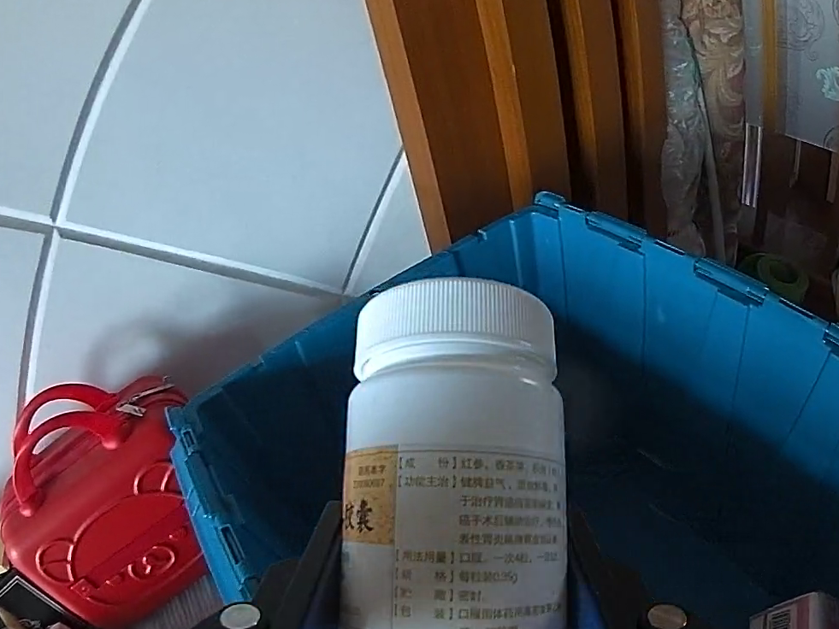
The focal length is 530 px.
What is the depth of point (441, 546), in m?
0.085
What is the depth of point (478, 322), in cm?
9.7
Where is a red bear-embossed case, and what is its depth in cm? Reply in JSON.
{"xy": [95, 524], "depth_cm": 46.5}
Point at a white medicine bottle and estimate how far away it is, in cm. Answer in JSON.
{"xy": [456, 490], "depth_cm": 8.8}
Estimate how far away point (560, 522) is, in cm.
9.8
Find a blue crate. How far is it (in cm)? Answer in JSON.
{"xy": [755, 459], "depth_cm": 40.5}
